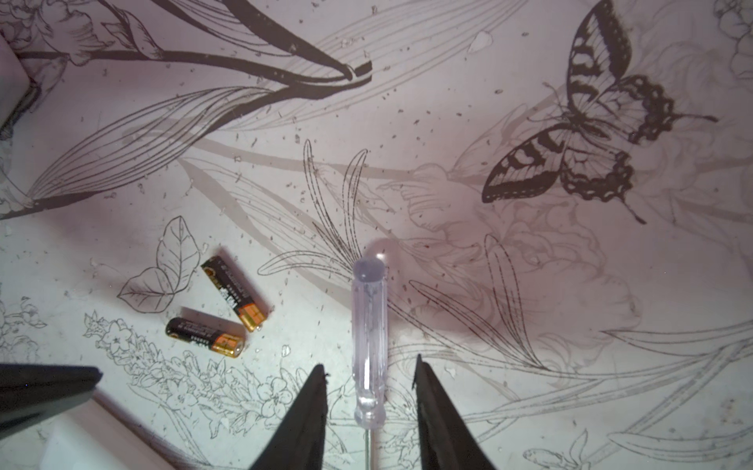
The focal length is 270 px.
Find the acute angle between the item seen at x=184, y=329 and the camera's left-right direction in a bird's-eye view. ~13°
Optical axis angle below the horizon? ~80°
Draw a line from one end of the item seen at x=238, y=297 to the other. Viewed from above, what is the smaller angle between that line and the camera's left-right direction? ~49°
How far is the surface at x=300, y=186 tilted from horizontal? ~0°
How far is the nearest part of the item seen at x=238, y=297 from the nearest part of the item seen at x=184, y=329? ~11 millimetres
